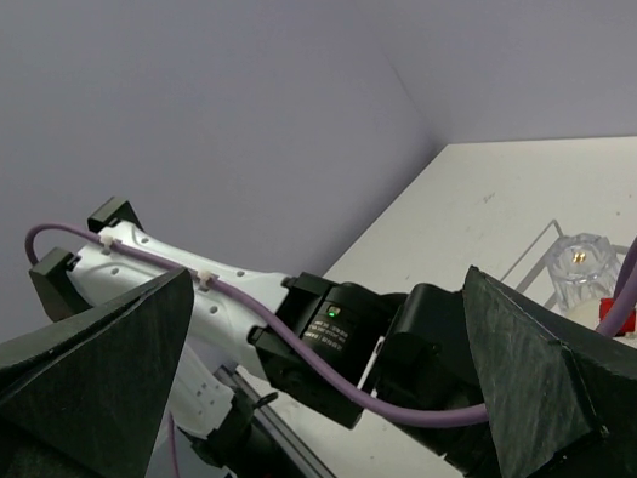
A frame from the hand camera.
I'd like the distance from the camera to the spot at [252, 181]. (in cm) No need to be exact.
94 cm
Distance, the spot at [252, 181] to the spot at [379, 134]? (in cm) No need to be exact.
32 cm
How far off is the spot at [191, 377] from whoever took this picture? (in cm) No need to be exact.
55 cm
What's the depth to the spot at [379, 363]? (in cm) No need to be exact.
27 cm
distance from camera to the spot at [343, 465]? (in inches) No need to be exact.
24 in
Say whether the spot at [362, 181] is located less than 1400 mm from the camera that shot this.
yes
